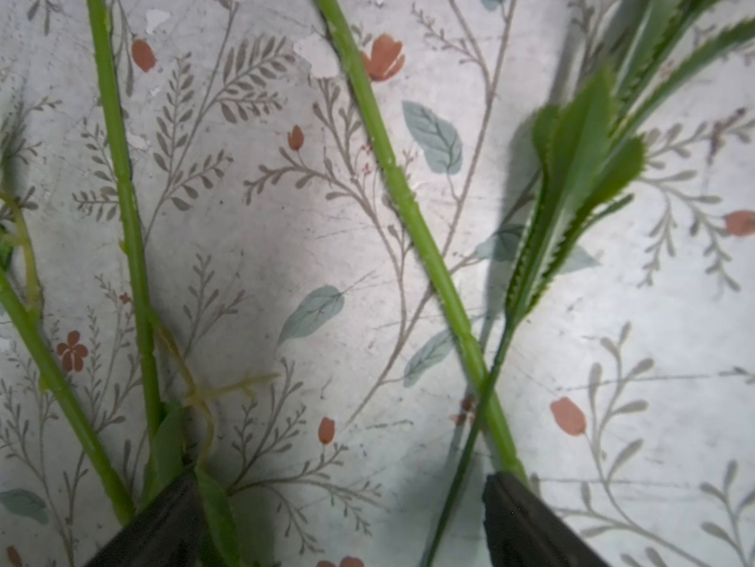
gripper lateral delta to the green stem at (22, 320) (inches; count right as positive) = -4.4
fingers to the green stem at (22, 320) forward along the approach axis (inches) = 1.8
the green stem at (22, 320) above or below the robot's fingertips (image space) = above
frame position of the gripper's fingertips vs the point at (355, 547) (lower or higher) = higher
